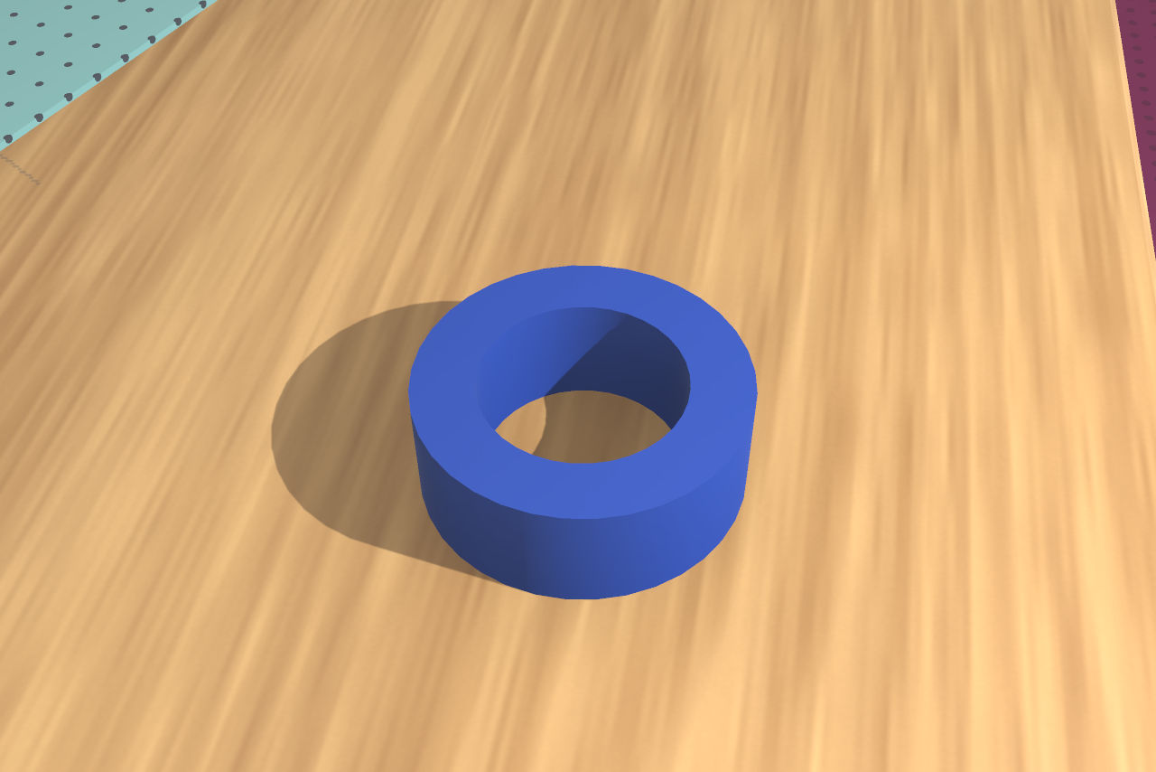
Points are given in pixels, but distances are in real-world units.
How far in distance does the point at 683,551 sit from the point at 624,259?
0.232 feet

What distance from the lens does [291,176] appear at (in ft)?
0.877

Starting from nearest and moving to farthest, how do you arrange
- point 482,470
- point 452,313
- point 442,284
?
1. point 482,470
2. point 452,313
3. point 442,284

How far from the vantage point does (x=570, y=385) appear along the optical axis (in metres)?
0.226

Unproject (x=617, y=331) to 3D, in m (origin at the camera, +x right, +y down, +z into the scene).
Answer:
(0.006, -0.009, 0.216)

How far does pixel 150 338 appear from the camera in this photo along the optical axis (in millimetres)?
237

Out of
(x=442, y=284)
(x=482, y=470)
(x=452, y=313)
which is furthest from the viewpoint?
(x=442, y=284)

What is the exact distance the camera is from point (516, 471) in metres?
0.191

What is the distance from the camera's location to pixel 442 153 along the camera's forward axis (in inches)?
10.72

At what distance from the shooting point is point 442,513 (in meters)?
0.201

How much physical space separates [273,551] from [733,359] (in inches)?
2.95

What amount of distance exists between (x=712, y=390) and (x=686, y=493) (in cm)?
2.0

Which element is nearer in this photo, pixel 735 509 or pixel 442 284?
pixel 735 509

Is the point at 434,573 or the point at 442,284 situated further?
the point at 442,284

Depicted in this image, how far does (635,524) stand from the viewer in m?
0.187

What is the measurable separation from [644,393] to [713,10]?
0.402 feet

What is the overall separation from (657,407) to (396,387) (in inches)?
1.72

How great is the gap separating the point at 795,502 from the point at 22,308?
0.457 ft

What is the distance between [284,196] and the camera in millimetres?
263

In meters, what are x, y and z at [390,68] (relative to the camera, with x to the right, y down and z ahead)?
(-0.040, -0.068, 0.293)

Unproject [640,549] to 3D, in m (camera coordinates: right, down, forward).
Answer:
(0.009, 0.023, 0.192)

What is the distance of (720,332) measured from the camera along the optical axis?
210 mm

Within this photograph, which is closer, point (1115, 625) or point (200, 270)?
point (1115, 625)
